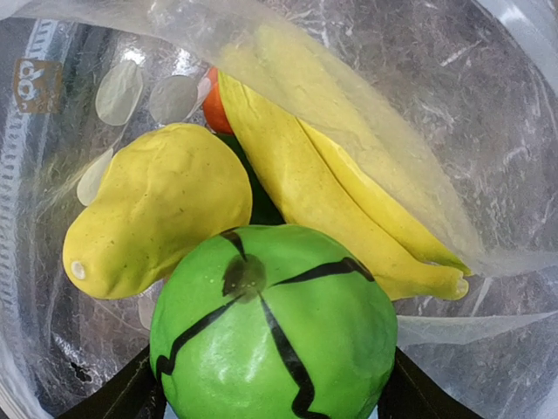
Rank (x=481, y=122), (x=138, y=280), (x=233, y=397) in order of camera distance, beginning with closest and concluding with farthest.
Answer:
(x=233, y=397) → (x=138, y=280) → (x=481, y=122)

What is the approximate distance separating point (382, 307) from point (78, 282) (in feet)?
0.291

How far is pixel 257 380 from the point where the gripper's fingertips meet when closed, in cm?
4.2

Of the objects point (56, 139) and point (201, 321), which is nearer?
point (201, 321)

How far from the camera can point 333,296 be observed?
0.209 feet

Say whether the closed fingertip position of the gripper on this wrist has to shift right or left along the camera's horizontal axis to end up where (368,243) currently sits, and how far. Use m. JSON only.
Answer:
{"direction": "right", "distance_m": 0.043}

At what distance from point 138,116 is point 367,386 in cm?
25.7

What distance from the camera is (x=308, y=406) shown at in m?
0.055

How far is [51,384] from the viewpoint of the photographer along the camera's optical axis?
0.817ft

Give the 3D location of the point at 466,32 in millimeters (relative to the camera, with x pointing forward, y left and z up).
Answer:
(244, -218, 198)

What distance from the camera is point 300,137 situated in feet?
0.449

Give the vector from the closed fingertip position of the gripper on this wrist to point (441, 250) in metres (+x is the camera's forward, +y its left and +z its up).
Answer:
(0.025, -0.076, 0.034)

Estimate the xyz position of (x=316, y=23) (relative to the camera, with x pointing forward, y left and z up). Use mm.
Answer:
(238, -42, 173)

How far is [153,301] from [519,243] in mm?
396

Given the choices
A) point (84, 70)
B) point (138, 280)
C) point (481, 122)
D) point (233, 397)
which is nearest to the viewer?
point (233, 397)

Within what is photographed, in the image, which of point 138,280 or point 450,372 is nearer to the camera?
point 138,280

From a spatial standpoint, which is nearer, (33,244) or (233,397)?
(233,397)

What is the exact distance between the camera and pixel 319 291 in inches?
2.49

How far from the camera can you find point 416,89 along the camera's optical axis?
0.807ft

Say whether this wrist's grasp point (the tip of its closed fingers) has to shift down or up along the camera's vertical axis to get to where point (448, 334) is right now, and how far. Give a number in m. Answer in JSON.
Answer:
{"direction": "down", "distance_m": 0.082}

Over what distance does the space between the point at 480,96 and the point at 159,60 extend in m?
0.325

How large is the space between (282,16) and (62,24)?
0.773ft

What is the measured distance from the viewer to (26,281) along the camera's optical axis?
23.9 cm

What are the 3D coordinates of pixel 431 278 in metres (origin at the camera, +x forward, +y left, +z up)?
(0.119, -0.072, -0.031)

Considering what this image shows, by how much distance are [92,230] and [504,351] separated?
437mm

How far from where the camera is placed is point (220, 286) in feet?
0.211

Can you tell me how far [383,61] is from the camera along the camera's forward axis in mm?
243
